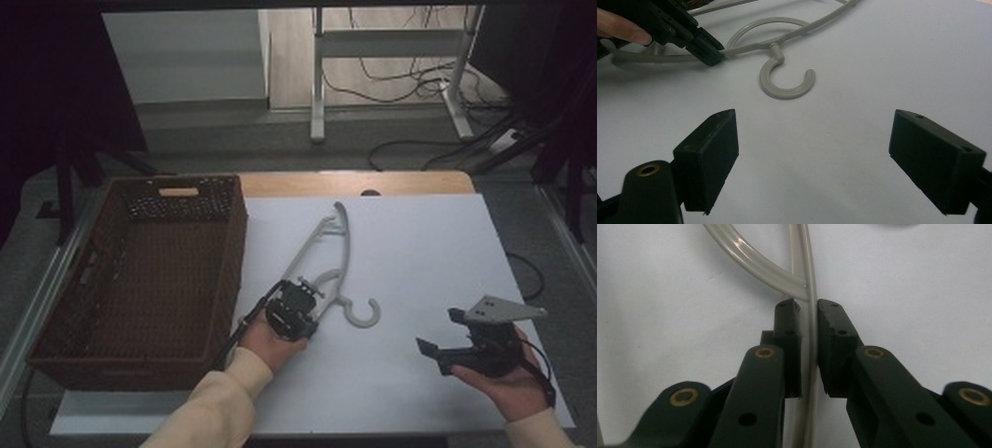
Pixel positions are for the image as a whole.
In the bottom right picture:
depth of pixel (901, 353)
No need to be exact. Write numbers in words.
Ten centimetres.
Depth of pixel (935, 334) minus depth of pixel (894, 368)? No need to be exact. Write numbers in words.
Four centimetres.
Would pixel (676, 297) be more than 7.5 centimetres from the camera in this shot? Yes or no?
Yes.
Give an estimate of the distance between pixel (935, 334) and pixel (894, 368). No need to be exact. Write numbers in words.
Six centimetres.
